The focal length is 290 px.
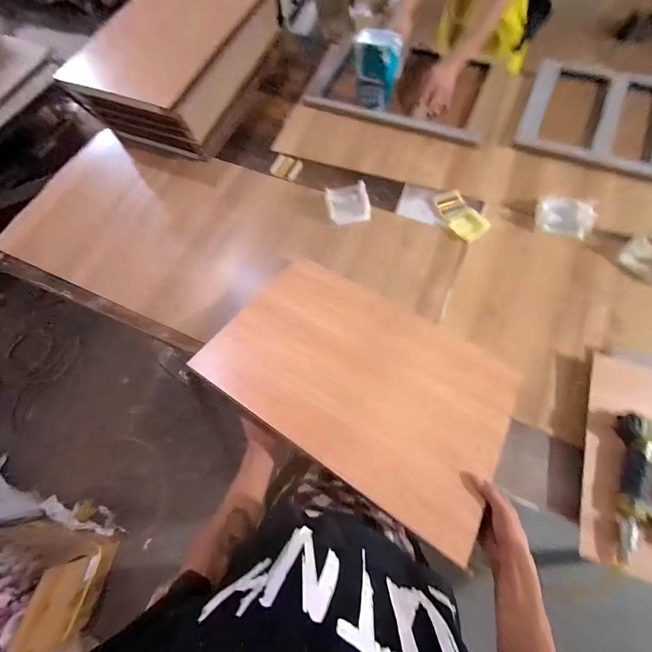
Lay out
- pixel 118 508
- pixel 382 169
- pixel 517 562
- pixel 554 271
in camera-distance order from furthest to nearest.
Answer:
pixel 118 508 → pixel 382 169 → pixel 554 271 → pixel 517 562

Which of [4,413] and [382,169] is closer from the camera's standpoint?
[382,169]

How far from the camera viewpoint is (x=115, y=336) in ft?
4.846

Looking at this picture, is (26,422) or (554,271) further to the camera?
(26,422)

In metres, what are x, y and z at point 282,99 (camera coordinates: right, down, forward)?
(-0.152, -0.788, 1.018)

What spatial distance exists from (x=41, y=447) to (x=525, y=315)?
192.4 cm

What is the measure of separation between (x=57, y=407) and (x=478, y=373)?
180.9 cm

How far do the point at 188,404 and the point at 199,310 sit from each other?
3.097 feet

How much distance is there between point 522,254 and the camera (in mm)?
720

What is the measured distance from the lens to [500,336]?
2.200 ft

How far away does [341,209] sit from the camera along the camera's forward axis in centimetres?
77.7

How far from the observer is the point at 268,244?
764 millimetres

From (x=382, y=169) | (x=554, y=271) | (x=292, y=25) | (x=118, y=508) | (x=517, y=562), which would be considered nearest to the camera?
(x=517, y=562)

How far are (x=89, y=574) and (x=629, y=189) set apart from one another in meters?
2.099

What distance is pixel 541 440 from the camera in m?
0.581

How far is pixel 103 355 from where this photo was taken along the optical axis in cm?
147.3

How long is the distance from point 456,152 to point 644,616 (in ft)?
5.994

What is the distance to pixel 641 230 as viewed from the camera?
2.248 ft

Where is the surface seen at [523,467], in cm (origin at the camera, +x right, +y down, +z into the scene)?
(39.1, 28.0, 58.0)

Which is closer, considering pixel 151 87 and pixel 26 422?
pixel 151 87

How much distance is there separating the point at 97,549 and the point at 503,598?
1495 millimetres

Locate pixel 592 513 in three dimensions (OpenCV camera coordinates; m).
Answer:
(0.470, 0.331, 0.518)

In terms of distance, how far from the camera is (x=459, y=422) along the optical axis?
1.750 feet
